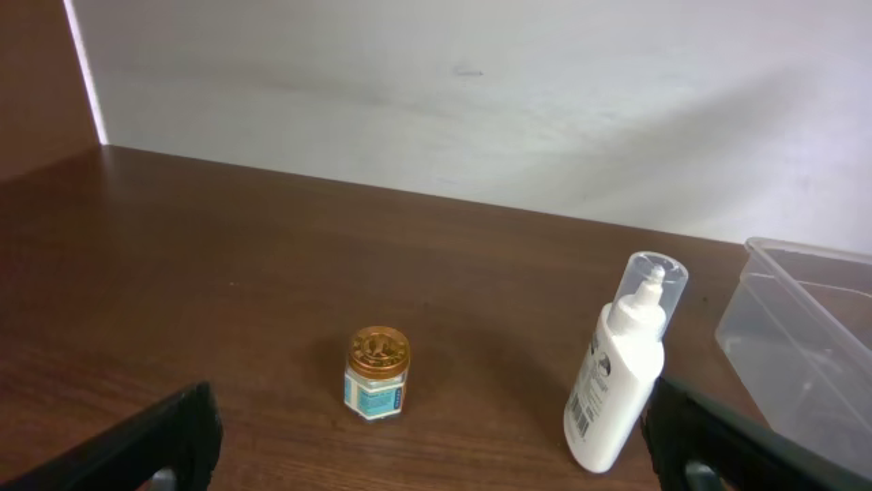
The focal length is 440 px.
If a zoomed-in crop is centered on the jar and I want it on the bottle located at <621, 367> instead, which way do I slide the crop, right or left? right
To crop this photo so the bottle located at <621, 367> is cut out but the jar stays in, which side should be trimmed: right or left? right
